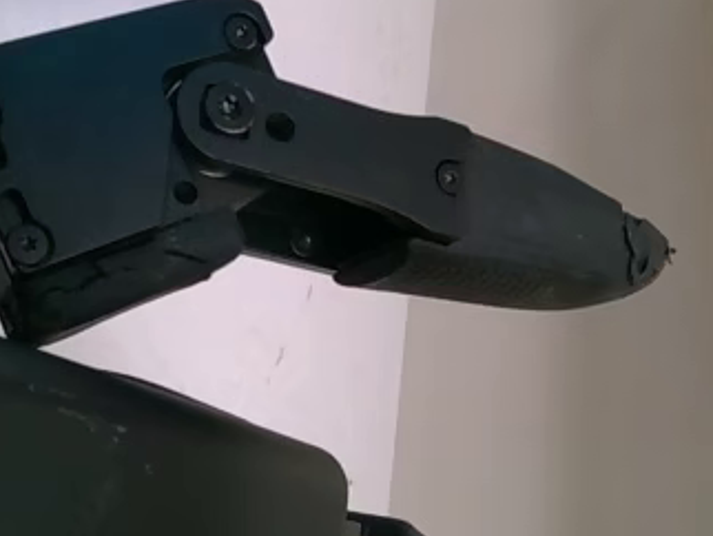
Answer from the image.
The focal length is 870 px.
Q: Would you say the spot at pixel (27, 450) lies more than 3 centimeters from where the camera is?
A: yes
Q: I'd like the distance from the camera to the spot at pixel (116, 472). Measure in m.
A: It's about 0.069 meters away.
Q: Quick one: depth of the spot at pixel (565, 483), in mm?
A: About 572 millimeters from the camera.
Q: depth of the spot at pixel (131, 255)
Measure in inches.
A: 3.2 inches or so.
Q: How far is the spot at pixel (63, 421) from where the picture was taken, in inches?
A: Roughly 2.6 inches from the viewpoint.
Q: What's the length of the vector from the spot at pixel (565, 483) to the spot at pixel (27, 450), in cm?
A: My estimate is 54.7 centimeters.
